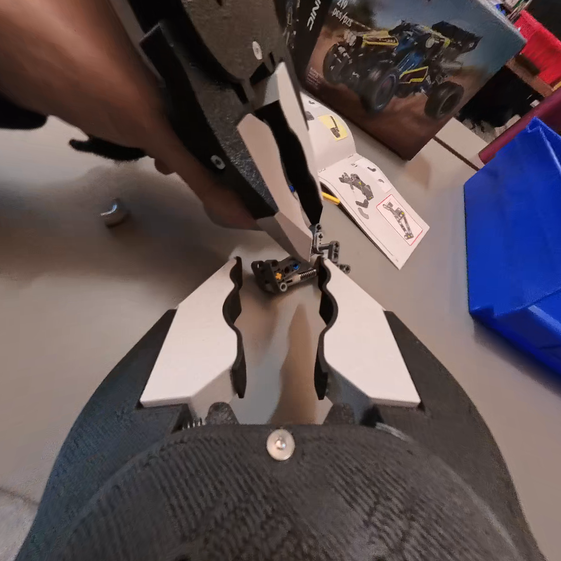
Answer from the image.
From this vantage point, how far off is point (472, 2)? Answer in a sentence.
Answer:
Relative to the camera, point (472, 2) sits at a depth of 22.4 cm.
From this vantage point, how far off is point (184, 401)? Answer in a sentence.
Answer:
Relative to the camera, point (184, 401) sits at a depth of 6.2 cm.
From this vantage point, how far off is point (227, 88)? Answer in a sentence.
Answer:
Relative to the camera, point (227, 88) sits at a depth of 8.7 cm.
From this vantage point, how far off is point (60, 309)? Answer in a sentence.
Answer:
Relative to the camera, point (60, 309) sits at a depth of 12.6 cm.
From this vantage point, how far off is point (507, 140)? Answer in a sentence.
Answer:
Relative to the camera, point (507, 140) sits at a depth of 43.6 cm.
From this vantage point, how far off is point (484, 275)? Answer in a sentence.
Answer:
Relative to the camera, point (484, 275) sits at a depth of 25.7 cm.
